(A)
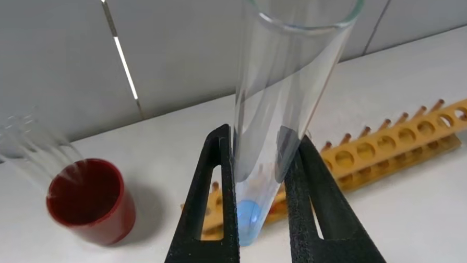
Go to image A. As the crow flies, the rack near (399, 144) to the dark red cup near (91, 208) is 39 cm.
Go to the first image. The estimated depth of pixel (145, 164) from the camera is 48 cm.
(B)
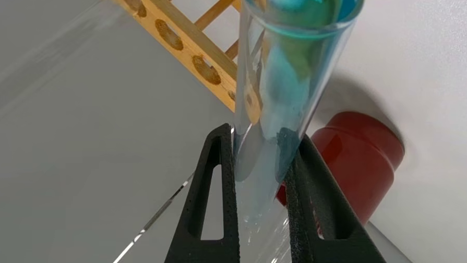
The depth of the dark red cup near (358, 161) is 26 cm.
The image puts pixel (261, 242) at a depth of 42 cm.
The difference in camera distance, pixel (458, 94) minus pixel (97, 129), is -18 cm.
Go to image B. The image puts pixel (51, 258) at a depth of 35 cm.
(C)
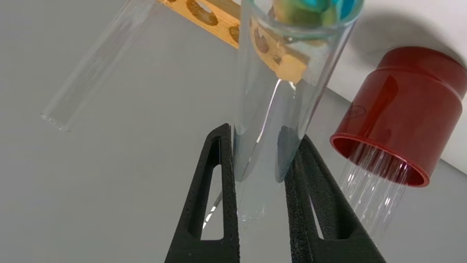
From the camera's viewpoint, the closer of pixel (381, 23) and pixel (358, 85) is pixel (381, 23).
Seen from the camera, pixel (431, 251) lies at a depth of 42 cm.
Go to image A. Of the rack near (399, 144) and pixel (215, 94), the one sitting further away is pixel (215, 94).
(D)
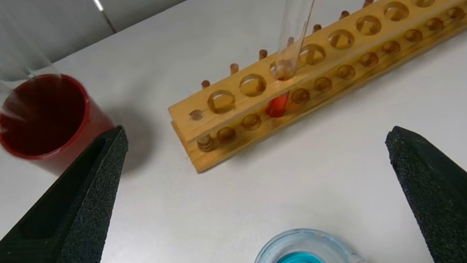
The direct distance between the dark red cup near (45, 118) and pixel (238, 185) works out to 20 cm.
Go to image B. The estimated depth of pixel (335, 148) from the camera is 27 cm.
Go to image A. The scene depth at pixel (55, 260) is 40 cm.
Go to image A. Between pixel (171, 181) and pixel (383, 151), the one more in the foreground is pixel (383, 151).
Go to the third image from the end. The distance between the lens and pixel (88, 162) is 38 cm.
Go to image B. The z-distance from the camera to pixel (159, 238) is 38 cm.
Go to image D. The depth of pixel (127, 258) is 32 cm.
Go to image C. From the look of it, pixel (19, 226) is 38 cm from the camera.
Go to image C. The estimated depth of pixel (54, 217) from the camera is 38 cm.
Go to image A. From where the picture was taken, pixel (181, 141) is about 50 cm away.
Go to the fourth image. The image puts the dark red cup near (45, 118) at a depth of 32 cm.
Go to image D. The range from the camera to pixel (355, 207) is 32 cm.
